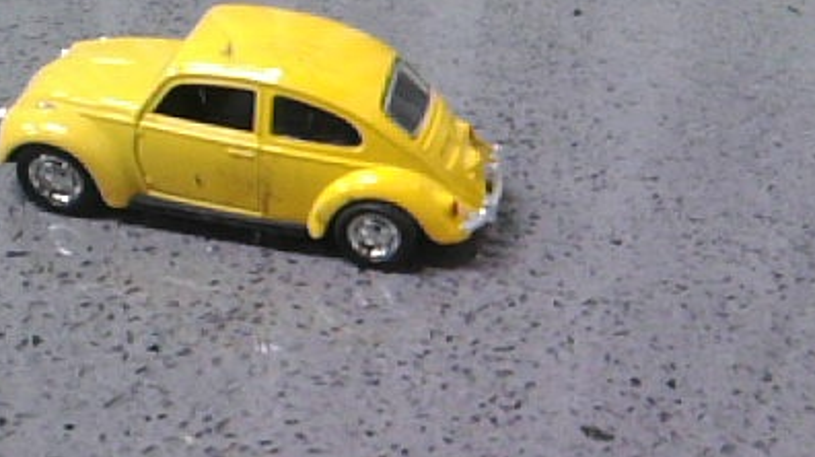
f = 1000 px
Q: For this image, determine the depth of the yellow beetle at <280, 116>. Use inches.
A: Approximately 8.0 in.
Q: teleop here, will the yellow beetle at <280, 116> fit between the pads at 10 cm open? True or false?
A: True.
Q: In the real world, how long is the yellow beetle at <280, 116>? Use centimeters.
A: 10.3 cm or so.
